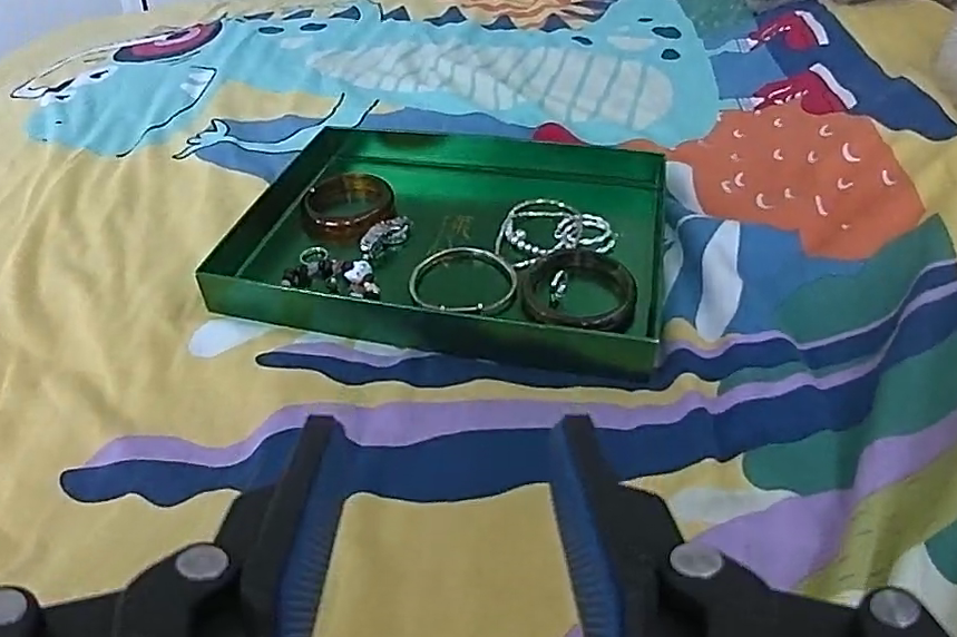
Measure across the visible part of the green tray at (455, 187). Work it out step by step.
Physical size ~ 31.3 cm
Opposite edges: (236, 223), (661, 267)
Size in the image = sqrt((661 - 236)**2 + (267 - 223)**2) = 427 px
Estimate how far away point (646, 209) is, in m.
0.522
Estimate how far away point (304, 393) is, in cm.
38.8
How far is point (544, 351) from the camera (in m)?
0.392
